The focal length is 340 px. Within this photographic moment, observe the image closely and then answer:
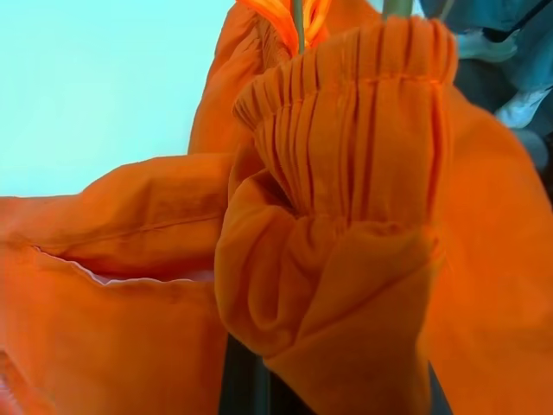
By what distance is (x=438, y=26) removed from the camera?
0.062 m

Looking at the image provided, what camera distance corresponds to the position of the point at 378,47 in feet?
0.201

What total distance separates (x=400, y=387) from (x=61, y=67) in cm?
31.2

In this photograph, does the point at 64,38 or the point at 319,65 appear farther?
the point at 64,38

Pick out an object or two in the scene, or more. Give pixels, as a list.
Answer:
- waistband (346, 129)

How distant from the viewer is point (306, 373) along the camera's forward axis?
0.216 feet

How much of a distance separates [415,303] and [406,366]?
13mm

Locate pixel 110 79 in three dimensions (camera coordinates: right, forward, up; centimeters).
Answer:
(-12.8, 26.1, 10.0)

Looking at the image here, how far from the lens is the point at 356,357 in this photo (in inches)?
2.70

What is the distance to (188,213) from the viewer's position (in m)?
0.102

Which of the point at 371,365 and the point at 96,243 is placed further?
the point at 96,243

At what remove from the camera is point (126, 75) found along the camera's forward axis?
0.865ft

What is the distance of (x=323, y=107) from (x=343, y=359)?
0.162ft

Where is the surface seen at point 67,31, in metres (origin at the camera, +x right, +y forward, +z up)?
(-0.174, 0.281, 0.148)

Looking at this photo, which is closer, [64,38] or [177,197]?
[177,197]

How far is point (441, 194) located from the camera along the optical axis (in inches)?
2.83

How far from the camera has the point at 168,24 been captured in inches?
11.40
